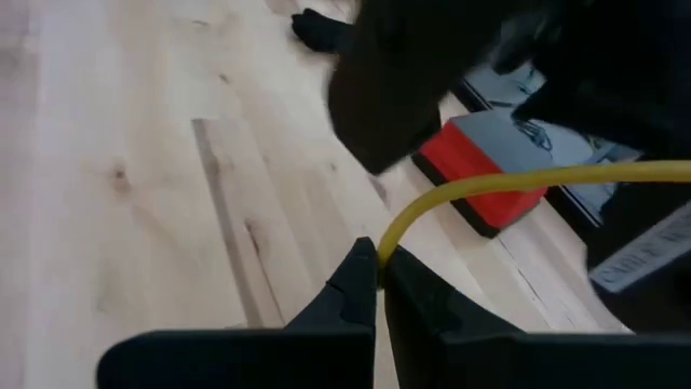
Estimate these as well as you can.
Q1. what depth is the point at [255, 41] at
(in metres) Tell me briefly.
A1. The point at [255, 41] sits 0.381 metres from the camera.

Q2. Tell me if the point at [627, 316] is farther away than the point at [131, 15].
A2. no

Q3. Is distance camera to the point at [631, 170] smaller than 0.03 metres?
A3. no

